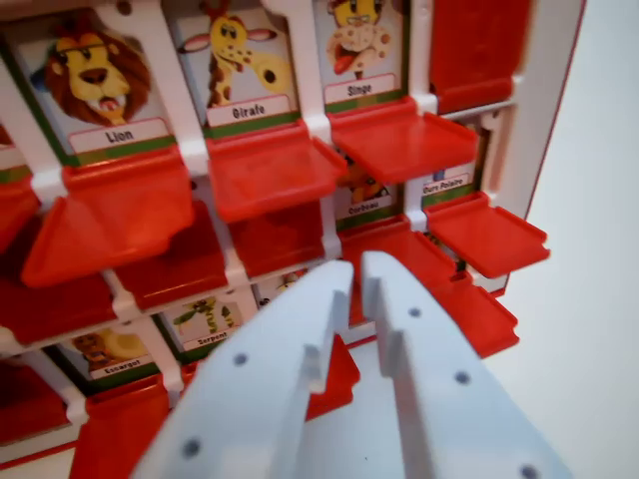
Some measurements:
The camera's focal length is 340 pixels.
Which one's nearer, the surface at 367,350 or the surface at 271,49? surface at 271,49
How far away does the white tabletop @ 589,329 sit from the point where this was shot? Measure in metres. Roughly is fine. Leave out the unit. 0.17
What's the camera depth reading for the surface at 218,256? Measure in metres. Roughly is fine. Leave out the unit. 0.10
Calculate the distance from the white tabletop @ 589,329 to the surface at 420,132. Measure in metres. Roughly is fine. Leave out the unit. 0.16
How far off is the surface at 342,121 from whoever took this picture? Measure in metres. Roughly is fine. Leave out the unit. 0.09
How far does the camera sit from the surface at 485,301? Measure in metres. Roughly is fine. Leave out the unit. 0.14
How far is the surface at 378,154 from me, looking through this camera? Measure in metres. Roughly is fine. Leave out the unit. 0.07
